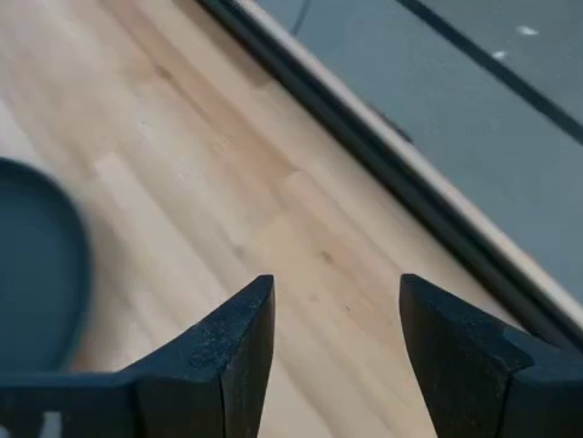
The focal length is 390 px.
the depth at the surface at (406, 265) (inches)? The camera is 10.4 in from the surface at (406, 265).
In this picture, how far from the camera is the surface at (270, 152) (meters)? 0.300 m from the camera.
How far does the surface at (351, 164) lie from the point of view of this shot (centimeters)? It's roughly 29.4 cm from the lens.
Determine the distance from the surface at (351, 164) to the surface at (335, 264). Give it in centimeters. It's about 7.8 cm.
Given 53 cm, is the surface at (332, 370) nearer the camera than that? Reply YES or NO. YES
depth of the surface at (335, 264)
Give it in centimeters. Roughly 26.5 cm.
